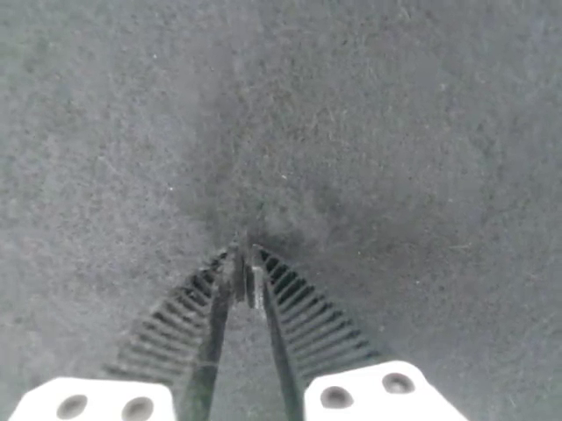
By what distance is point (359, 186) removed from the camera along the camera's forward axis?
126 mm

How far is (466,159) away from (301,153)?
0.169ft

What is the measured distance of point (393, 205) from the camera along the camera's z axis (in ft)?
0.419

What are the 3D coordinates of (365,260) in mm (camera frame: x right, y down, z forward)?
(30, 18, 131)

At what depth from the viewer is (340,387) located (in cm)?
7.4

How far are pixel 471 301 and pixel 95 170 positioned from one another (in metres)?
0.129

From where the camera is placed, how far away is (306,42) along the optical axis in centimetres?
11.7

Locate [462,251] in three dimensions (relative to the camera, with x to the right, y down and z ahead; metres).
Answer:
(0.061, 0.015, 0.132)

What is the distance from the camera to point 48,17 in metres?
0.113

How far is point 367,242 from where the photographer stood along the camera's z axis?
13.0cm

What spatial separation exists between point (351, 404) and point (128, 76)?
0.103 m

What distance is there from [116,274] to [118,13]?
0.260ft

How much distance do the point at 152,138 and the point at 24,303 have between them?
70 millimetres

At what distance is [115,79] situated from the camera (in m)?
0.117

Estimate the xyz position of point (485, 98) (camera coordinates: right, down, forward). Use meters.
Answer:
(0.063, -0.032, 0.121)

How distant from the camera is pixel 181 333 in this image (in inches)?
3.49

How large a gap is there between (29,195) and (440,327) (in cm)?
14.0

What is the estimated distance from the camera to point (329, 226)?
12.9 centimetres
